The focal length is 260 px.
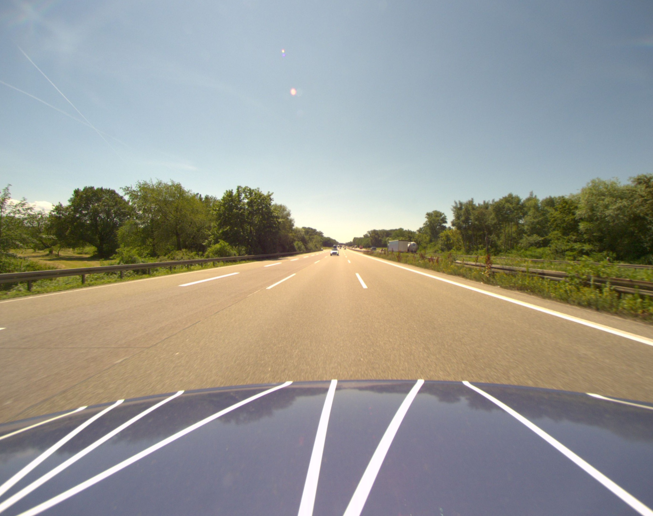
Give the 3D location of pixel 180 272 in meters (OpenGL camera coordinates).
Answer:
(-10.75, -1.01, -19.21)

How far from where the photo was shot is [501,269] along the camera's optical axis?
1045cm

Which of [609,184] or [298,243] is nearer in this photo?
[609,184]

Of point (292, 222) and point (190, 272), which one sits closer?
point (190, 272)

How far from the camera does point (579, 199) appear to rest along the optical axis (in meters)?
30.1

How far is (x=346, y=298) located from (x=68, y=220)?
87.2 meters

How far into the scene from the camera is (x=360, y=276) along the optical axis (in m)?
14.6

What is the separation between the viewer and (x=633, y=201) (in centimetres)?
2567

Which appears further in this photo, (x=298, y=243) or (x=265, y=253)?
(x=298, y=243)

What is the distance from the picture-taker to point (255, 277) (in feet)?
49.2

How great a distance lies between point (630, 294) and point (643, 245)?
31668mm

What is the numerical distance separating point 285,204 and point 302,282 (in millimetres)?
50134

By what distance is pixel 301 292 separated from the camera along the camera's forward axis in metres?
9.76

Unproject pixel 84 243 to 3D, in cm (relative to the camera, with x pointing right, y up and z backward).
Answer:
(-6049, 361, -6609)

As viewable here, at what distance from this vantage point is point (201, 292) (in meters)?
9.98

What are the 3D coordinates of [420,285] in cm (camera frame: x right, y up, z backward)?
(408, -118, -1091)

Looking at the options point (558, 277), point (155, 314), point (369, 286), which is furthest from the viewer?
point (369, 286)

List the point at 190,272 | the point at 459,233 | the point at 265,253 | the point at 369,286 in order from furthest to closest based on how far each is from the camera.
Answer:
the point at 459,233
the point at 265,253
the point at 190,272
the point at 369,286

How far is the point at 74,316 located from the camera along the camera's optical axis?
6.79m

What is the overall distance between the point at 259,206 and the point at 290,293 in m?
32.5

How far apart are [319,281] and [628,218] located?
3940cm

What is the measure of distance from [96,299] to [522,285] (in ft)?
48.1

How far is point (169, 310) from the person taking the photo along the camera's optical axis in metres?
7.23
